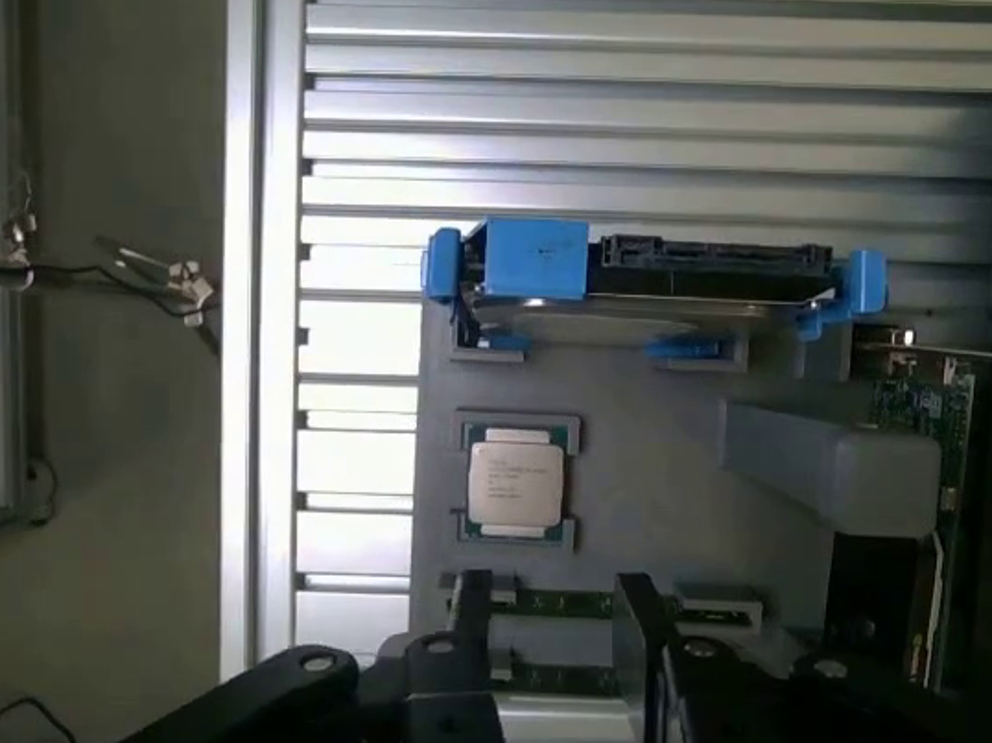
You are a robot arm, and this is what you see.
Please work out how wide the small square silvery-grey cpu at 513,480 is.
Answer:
About 4.2 cm.
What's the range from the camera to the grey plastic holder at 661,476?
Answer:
About 34.0 cm.
